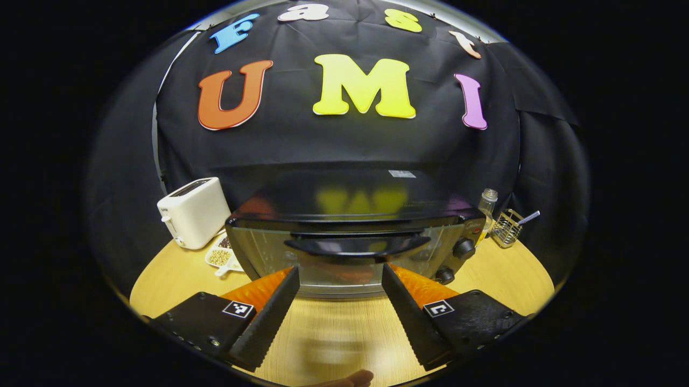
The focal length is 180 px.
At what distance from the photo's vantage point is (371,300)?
247mm

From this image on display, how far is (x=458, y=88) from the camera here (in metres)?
0.432

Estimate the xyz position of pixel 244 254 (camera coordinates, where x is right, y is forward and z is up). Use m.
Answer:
(-0.122, 0.178, -0.082)

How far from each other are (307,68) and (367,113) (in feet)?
0.913

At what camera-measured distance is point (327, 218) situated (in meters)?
0.165

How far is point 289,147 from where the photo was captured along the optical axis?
49.3 cm

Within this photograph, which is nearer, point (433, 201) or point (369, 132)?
point (433, 201)

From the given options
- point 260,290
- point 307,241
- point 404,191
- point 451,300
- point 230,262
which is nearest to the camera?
point 451,300

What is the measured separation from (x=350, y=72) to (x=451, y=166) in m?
0.521

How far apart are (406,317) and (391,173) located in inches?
11.18

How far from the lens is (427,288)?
0.092m

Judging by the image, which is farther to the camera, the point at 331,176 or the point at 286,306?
the point at 331,176

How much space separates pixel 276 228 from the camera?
6.40 inches

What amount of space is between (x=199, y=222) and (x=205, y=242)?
62 mm

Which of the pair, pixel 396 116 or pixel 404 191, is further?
pixel 396 116

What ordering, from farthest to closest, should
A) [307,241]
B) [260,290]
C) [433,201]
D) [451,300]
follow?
[433,201] → [307,241] → [260,290] → [451,300]

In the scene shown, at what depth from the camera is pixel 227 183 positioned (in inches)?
19.43

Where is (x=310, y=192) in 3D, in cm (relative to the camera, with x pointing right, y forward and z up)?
(-4.3, 23.0, 0.7)

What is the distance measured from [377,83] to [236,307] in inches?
25.84

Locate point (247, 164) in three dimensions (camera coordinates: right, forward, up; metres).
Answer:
(-0.306, 0.488, 0.120)

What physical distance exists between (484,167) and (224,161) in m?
1.000

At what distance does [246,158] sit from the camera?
1.578 ft

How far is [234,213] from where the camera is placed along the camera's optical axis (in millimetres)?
169
